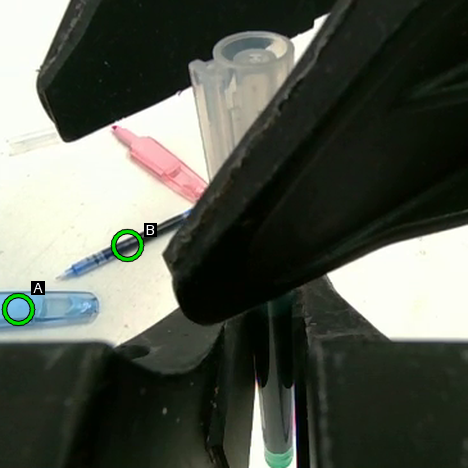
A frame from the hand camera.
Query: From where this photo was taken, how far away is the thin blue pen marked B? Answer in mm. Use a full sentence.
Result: Measured from the camera, the thin blue pen marked B is 414 mm away.
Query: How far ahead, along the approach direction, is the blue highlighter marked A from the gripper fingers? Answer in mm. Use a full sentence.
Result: In the pointing direction, the distance still to close between the jaws and the blue highlighter marked A is 84 mm.
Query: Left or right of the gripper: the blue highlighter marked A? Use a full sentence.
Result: Relative to the gripper, the blue highlighter marked A is on the left.
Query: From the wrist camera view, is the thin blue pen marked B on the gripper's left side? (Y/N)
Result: Y
